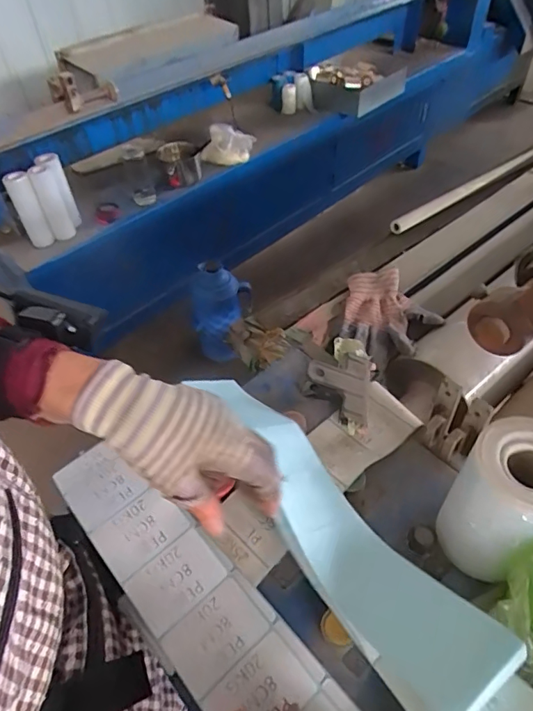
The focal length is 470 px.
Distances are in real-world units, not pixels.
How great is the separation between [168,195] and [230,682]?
153.6 centimetres

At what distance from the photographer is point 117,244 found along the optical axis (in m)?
1.618

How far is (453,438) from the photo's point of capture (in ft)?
1.435

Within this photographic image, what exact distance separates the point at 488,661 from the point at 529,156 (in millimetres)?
1159

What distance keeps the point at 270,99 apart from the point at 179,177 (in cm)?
68.0

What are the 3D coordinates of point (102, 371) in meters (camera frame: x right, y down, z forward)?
(-0.112, 0.011, 0.323)

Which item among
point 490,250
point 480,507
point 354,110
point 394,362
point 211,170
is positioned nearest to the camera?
point 480,507

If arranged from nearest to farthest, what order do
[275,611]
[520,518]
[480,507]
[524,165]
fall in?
[520,518], [480,507], [275,611], [524,165]

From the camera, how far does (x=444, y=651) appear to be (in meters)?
0.308

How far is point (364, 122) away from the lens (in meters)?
2.081

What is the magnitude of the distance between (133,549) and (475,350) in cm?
47.9

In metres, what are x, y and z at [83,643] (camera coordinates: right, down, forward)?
(-0.129, 0.202, 0.333)

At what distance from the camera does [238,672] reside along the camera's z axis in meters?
0.345

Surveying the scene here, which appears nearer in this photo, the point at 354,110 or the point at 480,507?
the point at 480,507

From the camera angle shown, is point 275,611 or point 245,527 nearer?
point 275,611

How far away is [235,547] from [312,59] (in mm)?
2271

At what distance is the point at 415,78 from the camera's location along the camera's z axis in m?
2.302

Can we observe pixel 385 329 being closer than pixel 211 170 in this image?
Yes

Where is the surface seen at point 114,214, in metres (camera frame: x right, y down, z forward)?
(-0.482, -0.447, 1.501)

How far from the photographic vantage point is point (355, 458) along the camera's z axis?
460mm

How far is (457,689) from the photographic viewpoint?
0.287 meters

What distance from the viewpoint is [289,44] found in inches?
77.61

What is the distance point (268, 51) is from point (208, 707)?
2145 mm
